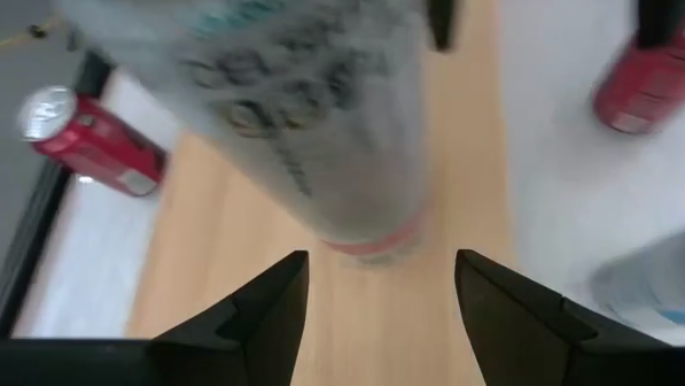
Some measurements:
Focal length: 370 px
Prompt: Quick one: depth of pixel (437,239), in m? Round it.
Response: 0.17

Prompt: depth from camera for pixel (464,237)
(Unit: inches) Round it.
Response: 7

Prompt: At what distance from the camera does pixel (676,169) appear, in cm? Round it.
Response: 29

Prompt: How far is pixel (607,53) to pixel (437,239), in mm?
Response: 311

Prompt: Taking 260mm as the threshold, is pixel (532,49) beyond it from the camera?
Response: Yes

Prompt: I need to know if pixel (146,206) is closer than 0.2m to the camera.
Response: No

